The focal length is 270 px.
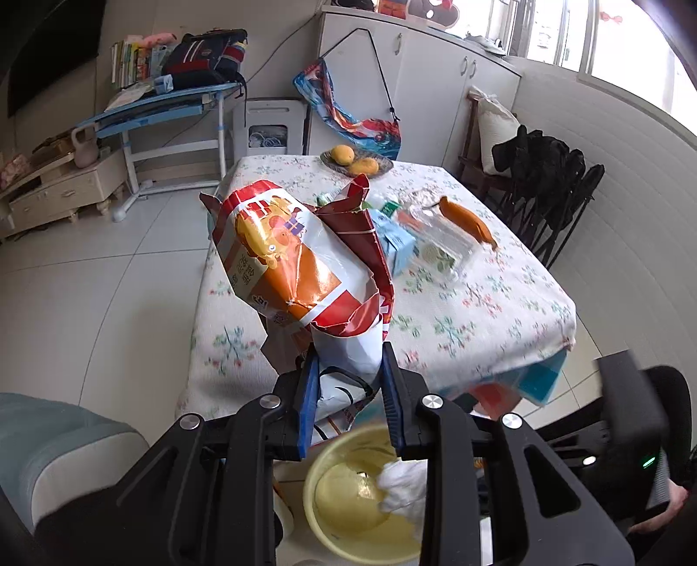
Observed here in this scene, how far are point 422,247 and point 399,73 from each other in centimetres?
122.1

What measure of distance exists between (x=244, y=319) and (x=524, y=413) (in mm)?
813

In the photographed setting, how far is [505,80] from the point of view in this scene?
1020 millimetres

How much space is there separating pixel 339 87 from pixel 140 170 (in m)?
1.268

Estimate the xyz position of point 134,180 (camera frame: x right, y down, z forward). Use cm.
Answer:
(-119.8, -57.7, 107.8)

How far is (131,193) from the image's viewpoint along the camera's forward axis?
1.121m

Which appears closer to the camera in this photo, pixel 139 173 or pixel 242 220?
pixel 242 220

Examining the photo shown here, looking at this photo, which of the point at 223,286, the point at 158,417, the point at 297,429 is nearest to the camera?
the point at 297,429

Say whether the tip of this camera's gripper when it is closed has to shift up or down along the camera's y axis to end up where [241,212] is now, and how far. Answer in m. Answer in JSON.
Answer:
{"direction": "up", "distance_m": 0.061}

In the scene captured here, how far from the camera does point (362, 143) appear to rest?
1193mm

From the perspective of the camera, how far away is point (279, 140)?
1.172 meters

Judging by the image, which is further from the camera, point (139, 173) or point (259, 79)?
point (139, 173)

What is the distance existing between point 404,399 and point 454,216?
25.4cm

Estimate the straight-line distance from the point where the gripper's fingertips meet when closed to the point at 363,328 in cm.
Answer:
3.5

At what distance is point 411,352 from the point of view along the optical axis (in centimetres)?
22.2

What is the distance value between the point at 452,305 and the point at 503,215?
4.113ft

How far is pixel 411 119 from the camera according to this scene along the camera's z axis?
1.195 meters

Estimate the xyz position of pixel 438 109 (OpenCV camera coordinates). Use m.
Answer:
(0.491, -0.932, 1.163)

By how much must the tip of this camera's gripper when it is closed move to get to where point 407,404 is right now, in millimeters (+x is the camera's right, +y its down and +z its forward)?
(19, 4, -53)

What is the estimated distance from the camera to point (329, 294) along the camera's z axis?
10.1 centimetres

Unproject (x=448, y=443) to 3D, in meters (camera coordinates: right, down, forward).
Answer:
(0.026, 0.040, 0.056)

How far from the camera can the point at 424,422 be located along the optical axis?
0.227ft

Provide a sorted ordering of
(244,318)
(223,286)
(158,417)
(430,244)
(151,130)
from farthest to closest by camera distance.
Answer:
1. (151,130)
2. (158,417)
3. (430,244)
4. (223,286)
5. (244,318)

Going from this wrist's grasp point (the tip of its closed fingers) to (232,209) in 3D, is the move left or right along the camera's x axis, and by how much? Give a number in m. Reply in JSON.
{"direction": "left", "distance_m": 0.044}

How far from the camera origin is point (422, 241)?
0.292 metres

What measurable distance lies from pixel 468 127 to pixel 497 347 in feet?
4.905
